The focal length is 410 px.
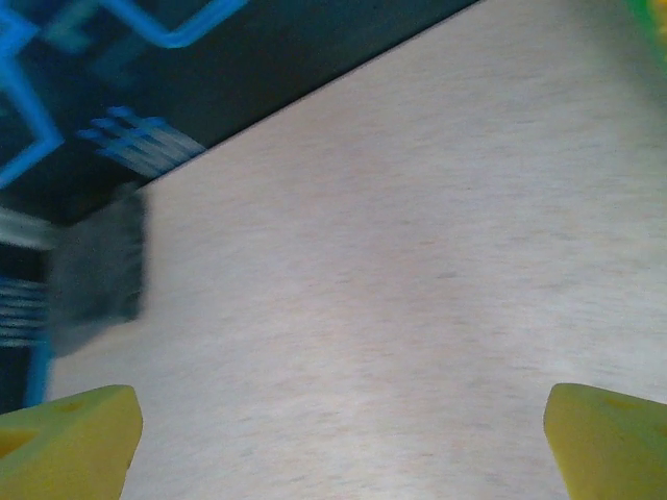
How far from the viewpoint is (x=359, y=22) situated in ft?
1.451

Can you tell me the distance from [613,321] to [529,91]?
21.6cm

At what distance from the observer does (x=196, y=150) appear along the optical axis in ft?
2.034

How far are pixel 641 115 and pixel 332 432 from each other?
1.244 ft

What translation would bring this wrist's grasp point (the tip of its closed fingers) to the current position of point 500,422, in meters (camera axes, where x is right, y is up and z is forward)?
(0.128, -0.097, 0.224)

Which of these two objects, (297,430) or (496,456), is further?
(297,430)

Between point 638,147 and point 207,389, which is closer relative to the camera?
point 638,147

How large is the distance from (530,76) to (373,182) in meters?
0.179

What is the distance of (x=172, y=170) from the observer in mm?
657

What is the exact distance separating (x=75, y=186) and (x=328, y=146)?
0.474 m

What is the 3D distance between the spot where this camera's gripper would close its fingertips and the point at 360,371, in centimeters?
30.9

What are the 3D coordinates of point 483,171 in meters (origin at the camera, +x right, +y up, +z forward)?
(0.138, 0.077, 0.379)

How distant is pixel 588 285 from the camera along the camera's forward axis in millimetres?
309

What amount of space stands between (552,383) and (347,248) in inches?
8.87

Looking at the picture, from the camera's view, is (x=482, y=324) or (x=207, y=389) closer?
(x=482, y=324)

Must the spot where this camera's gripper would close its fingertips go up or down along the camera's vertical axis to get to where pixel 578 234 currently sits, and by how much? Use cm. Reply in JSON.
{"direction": "up", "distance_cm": 5.0}

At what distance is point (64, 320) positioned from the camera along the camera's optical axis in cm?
68.6

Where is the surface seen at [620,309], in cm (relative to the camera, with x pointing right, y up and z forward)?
(20.9, -4.1, 29.5)

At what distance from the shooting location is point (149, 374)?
554 mm

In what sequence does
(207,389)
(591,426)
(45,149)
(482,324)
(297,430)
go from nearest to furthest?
(591,426) → (482,324) → (297,430) → (207,389) → (45,149)

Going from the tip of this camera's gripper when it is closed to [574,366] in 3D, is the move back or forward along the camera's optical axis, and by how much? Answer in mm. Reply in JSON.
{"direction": "forward", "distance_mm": 208}

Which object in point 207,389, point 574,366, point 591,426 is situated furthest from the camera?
point 207,389

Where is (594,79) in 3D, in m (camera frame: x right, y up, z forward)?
(0.222, 0.150, 0.346)

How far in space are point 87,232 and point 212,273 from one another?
328 millimetres

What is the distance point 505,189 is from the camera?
1.191 ft

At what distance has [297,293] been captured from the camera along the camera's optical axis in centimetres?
45.5

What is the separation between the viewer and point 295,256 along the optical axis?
47.1cm
